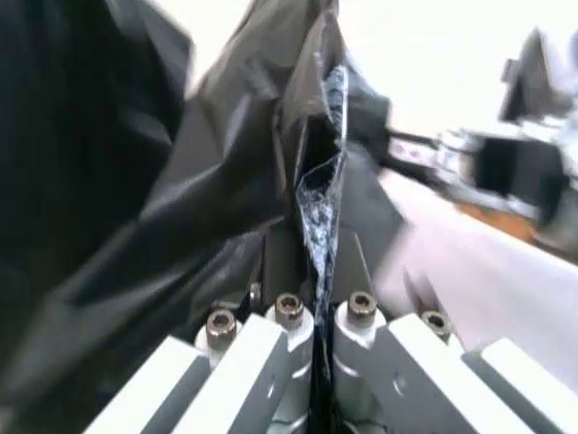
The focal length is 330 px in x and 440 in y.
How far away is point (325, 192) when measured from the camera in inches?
4.62

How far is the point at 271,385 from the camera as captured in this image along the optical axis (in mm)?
80

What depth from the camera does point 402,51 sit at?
66.4 centimetres

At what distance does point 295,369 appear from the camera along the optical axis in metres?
0.092

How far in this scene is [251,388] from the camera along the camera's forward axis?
0.070 metres

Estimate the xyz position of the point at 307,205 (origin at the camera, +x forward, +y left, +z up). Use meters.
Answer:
(0.116, -0.006, 0.003)

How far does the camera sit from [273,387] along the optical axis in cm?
8.1

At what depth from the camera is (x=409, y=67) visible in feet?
2.264

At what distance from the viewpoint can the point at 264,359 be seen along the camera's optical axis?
0.249 ft

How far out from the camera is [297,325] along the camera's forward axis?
0.093 m
